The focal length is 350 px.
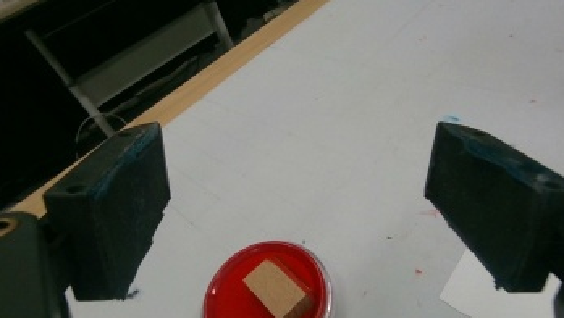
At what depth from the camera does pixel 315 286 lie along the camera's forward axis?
7.83 inches

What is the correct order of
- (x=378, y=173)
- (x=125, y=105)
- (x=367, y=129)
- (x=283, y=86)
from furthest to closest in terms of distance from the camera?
(x=125, y=105) → (x=283, y=86) → (x=367, y=129) → (x=378, y=173)

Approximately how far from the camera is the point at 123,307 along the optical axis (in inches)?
9.51

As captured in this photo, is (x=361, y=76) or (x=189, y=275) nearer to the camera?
(x=189, y=275)

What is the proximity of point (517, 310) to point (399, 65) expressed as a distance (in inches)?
9.70

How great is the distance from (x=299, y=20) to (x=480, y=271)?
44.2 centimetres

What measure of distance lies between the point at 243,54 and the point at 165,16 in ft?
4.320

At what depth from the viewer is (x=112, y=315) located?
239 mm

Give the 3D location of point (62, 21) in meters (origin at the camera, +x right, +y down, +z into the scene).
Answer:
(-0.860, -0.538, 1.359)

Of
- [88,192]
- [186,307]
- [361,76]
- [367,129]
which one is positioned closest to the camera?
[88,192]

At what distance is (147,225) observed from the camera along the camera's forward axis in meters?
0.091

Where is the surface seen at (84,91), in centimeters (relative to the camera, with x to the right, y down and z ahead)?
(-83.8, -28.9, 147.5)

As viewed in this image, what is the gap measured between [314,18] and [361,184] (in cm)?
31.4

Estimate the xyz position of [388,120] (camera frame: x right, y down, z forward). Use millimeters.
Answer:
(91, -33, 300)

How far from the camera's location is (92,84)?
1.489m

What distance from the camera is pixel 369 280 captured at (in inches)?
8.15

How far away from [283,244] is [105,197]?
16.4 cm

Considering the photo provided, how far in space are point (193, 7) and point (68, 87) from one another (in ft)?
2.229

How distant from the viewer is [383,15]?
1.439ft

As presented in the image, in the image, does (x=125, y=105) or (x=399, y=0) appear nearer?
(x=399, y=0)

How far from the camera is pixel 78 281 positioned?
7.2 cm

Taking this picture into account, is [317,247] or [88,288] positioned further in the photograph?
[317,247]

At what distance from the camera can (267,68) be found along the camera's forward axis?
0.425 metres
